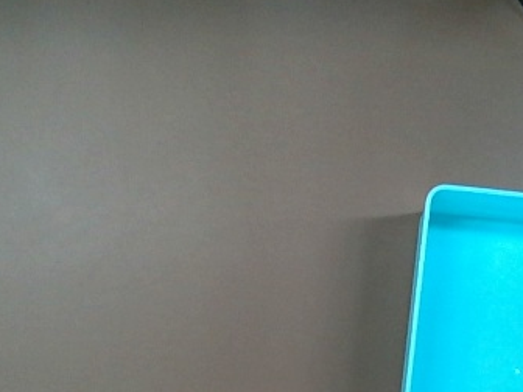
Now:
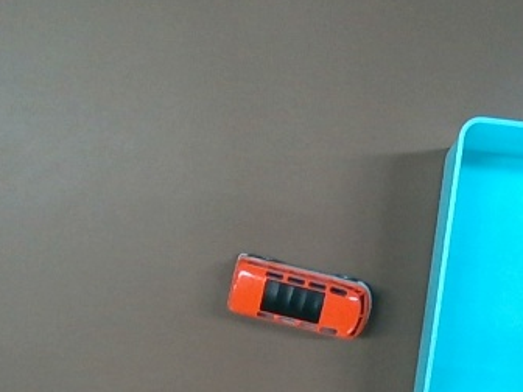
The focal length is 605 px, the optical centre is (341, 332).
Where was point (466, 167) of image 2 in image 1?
[435, 228]
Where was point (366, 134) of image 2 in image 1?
[348, 200]
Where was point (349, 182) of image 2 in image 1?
[333, 243]
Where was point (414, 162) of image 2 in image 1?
[393, 225]
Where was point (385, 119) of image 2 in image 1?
[365, 186]
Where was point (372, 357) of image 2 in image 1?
out of view
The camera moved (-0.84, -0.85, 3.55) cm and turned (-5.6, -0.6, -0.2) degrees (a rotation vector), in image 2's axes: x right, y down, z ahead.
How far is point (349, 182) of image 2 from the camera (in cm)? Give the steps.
Match in image 1: (333, 243)
Lens distortion: small
Corrected for the turn = (333, 243) rotated by (5.6, 0.6, 0.2) degrees = (340, 182)
Shift in x = 340 − 349 = -9 px, too small to triangulate
Depth ≈ 53.4 cm
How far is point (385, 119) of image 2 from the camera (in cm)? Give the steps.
Match in image 1: (365, 186)
Lens distortion: small
Corrected for the turn = (365, 186) rotated by (5.6, 0.6, 0.2) degrees = (373, 122)
Shift in x = 373 − 385 = -12 px
Pixels from centre = 373 − 341 = 32 px
Depth = (focal length × move right − pixels from centre × move ahead) ÷ shift = (605 × (-0.84) − 32 × 3.55) ÷ (-12) = (-508.2 − 113.6) ÷ (-12) = -621.8 ÷ (-12) = 51.8 cm
